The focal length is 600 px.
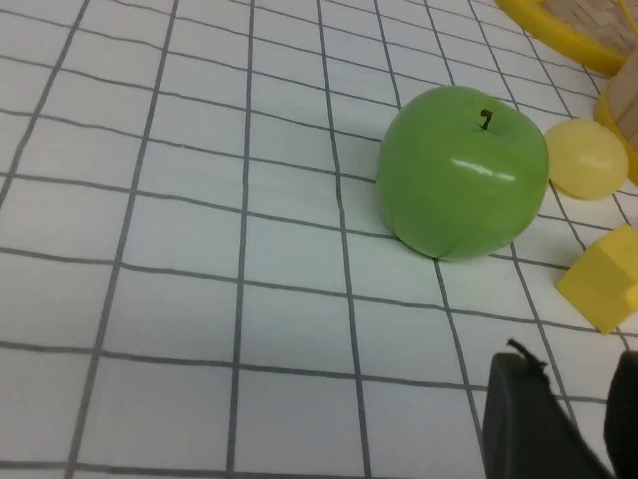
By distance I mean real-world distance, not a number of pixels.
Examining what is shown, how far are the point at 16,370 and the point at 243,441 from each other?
77 mm

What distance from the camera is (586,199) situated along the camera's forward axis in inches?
14.68

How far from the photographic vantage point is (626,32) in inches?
20.82

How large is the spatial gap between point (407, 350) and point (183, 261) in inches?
3.95

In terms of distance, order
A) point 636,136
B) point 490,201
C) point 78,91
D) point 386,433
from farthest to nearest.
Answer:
point 636,136
point 78,91
point 490,201
point 386,433

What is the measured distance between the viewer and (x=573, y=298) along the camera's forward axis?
301 millimetres

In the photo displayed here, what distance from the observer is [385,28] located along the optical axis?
44.7 centimetres

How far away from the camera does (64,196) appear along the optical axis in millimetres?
253

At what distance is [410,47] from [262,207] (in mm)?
220

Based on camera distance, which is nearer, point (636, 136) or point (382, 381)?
point (382, 381)

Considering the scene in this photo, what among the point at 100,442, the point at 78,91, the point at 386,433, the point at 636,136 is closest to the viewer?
the point at 100,442

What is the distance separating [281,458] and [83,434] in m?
0.06

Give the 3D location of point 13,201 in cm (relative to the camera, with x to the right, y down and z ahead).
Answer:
(-12.1, -1.5, 24.4)

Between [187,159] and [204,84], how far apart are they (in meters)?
0.06

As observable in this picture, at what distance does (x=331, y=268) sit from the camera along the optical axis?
10.62 inches

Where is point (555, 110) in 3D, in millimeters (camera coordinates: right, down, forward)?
(176, -96, 443)

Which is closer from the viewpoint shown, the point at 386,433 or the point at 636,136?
the point at 386,433

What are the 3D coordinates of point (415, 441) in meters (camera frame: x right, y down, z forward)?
(0.036, 0.075, 0.223)

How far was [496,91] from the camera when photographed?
1.422 feet

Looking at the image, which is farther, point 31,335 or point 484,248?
point 484,248

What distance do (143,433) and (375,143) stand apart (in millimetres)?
210

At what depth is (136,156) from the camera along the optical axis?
0.28 m

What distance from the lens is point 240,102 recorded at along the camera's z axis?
13.11 inches
